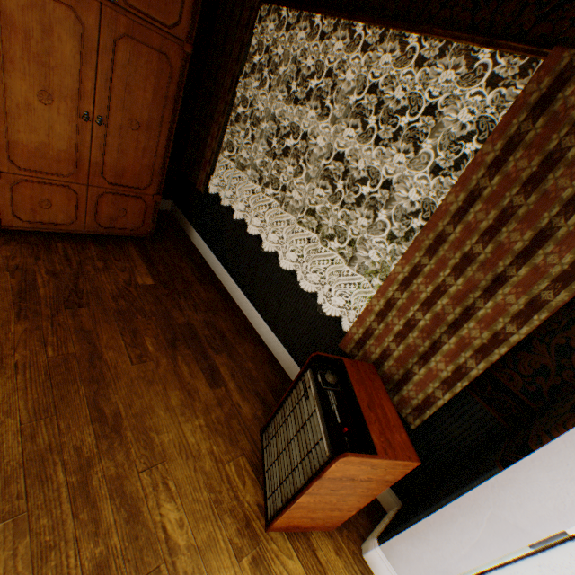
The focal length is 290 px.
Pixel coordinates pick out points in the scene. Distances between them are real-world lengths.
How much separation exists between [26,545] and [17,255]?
2234 millimetres

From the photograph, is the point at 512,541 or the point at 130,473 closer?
the point at 512,541

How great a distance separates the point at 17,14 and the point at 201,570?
3.53 metres

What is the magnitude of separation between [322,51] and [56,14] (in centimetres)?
194

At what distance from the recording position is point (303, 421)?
1.62 m

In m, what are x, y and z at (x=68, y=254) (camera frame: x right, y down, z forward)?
(-2.11, -0.32, 2.77)

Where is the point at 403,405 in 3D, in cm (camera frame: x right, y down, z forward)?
(74, 75, 182)

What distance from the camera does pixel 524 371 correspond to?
4.79 feet

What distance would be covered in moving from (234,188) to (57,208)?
5.90 meters

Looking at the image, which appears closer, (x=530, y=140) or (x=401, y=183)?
(x=530, y=140)

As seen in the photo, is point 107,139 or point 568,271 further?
point 107,139

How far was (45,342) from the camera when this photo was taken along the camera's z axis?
200cm

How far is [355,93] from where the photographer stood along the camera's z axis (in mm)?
2219

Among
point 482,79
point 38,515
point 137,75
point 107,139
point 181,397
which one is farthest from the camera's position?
point 107,139

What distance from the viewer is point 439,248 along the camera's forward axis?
1620 mm

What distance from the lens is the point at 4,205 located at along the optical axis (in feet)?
8.19

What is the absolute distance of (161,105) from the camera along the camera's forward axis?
8.82 ft

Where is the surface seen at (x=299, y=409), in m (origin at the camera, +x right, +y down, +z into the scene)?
(0.07, 0.73, 1.72)

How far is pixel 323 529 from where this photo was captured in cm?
179

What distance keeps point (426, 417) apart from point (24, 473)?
2167mm

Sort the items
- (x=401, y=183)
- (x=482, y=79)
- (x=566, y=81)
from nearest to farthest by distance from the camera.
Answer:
1. (x=566, y=81)
2. (x=482, y=79)
3. (x=401, y=183)

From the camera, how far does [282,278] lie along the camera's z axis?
107 inches

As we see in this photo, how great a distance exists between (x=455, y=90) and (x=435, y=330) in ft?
4.70
